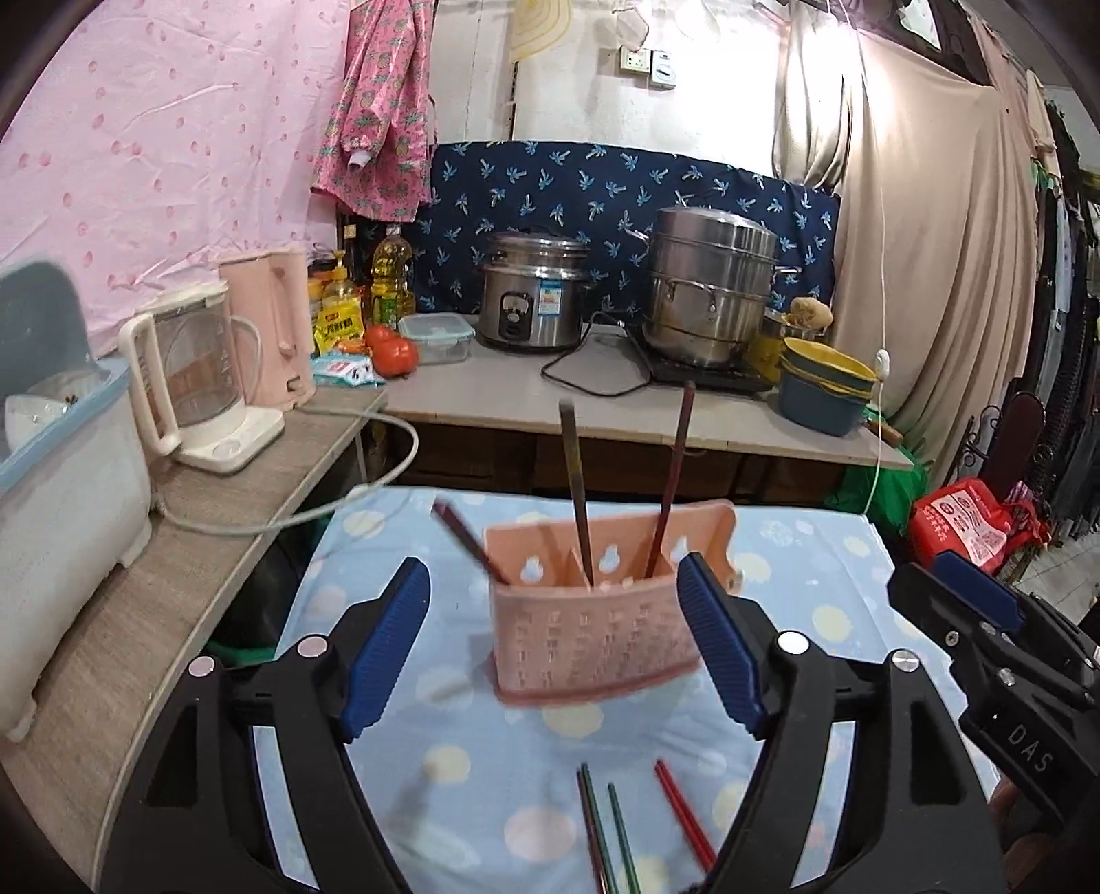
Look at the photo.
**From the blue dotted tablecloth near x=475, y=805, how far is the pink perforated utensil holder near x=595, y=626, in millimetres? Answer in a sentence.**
The blue dotted tablecloth near x=475, y=805 and the pink perforated utensil holder near x=595, y=626 sit about 163 millimetres from each other.

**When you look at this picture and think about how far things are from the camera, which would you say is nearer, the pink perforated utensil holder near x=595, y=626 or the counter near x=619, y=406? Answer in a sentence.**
Depth-wise, of the pink perforated utensil holder near x=595, y=626 and the counter near x=619, y=406, the nearer is the pink perforated utensil holder.

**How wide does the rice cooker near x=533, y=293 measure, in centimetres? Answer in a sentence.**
The true width of the rice cooker near x=533, y=293 is 22.6 centimetres.

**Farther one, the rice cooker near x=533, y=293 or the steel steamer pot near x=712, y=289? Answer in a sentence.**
Of the two, the rice cooker near x=533, y=293 and the steel steamer pot near x=712, y=289, the farther is the rice cooker.

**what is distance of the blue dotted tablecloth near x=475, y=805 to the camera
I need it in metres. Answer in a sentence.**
Seen from the camera, the blue dotted tablecloth near x=475, y=805 lies at a depth of 0.211 metres.

